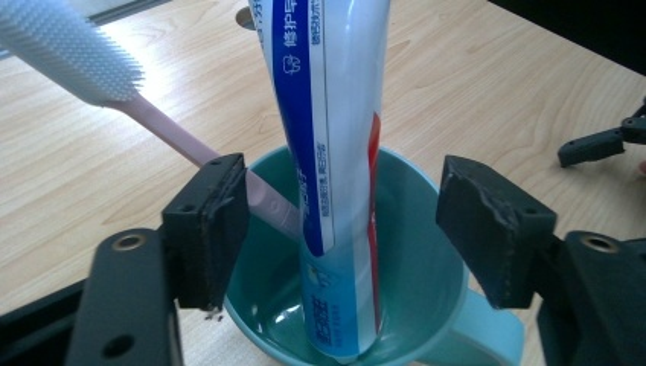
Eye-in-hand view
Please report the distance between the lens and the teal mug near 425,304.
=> 136 mm.
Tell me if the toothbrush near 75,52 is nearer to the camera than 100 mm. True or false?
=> True.
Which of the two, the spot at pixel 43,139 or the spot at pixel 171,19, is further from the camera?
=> The spot at pixel 171,19.
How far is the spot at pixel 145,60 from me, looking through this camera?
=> 307 mm.
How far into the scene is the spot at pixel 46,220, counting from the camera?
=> 214 mm.
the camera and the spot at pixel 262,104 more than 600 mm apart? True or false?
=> False.
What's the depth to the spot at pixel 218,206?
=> 77 mm.
